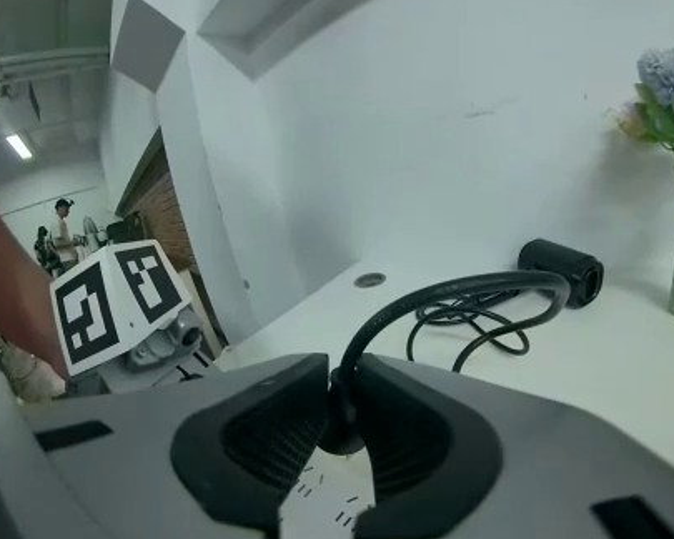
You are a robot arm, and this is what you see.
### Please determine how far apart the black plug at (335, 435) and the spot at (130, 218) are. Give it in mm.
3821 millimetres

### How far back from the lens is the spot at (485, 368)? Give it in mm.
254 millimetres

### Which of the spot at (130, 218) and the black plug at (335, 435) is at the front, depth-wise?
the black plug at (335, 435)

